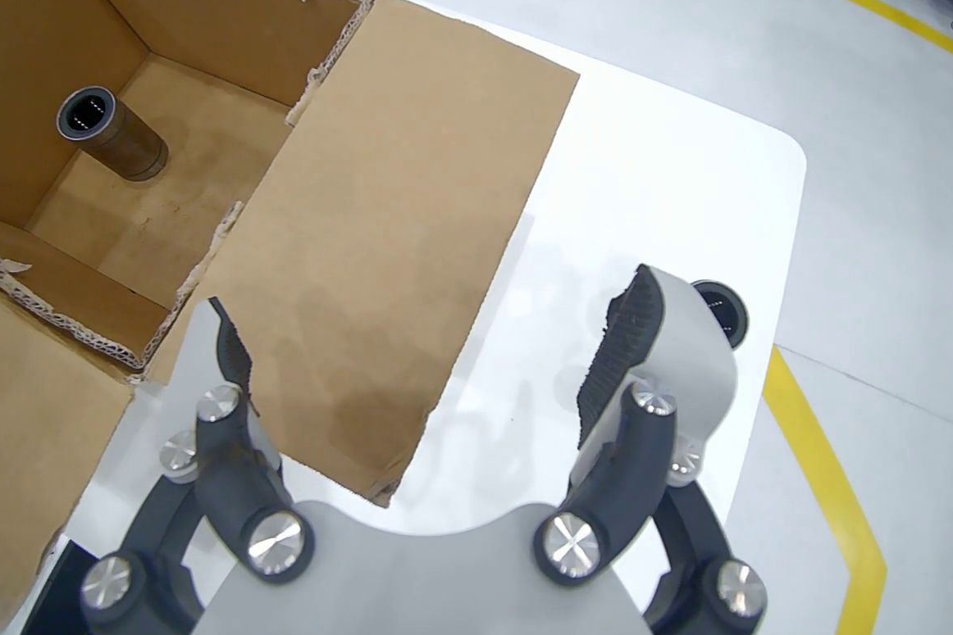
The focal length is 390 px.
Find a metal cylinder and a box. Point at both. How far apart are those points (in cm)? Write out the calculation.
Metal cylinder: pixel (96, 120), depth ≈ 31.4 cm
Box: pixel (380, 136), depth ≈ 18.9 cm
Offset in the image plane ≈ 26.4 cm
Depth offset = 31.4 - 18.9 = 12.5 cm
Total distance = sqrt(offset in the image plane^2 + depth offset^2) = sqrt(26.4^2 + 12.5^2) = 29.2 cm
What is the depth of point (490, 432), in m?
0.308
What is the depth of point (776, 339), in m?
0.904
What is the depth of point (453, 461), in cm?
30.4
